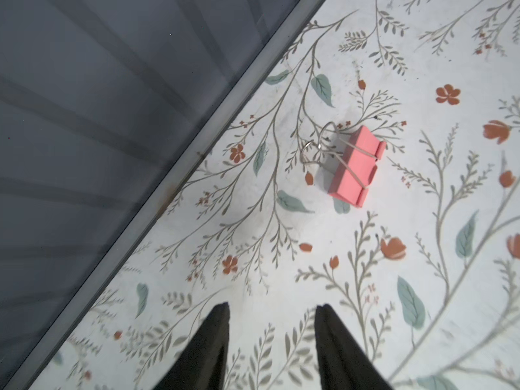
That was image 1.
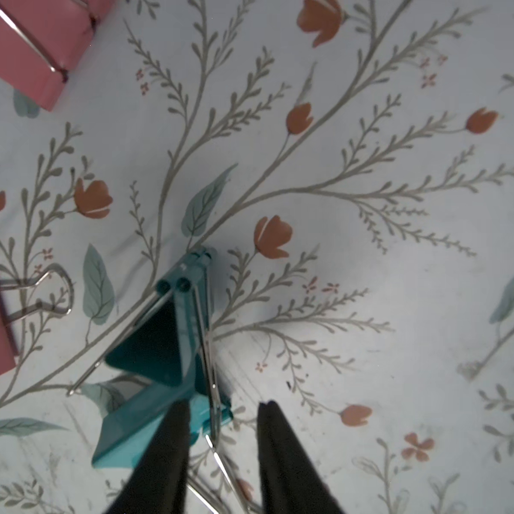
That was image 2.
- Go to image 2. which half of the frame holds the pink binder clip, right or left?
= left
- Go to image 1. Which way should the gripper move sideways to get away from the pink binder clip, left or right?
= left
